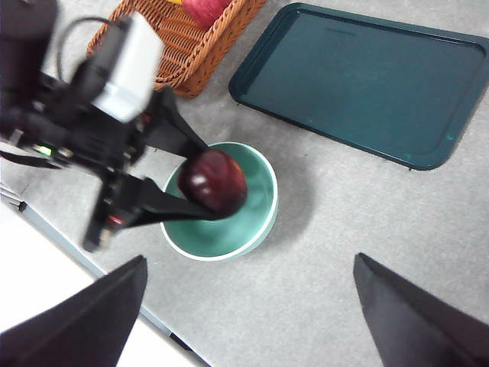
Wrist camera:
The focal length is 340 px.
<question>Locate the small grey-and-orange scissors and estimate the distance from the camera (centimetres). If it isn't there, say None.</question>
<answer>None</answer>
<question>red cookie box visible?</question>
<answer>no</answer>
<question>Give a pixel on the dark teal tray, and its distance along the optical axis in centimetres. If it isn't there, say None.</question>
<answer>(367, 76), 38.6 cm</answer>
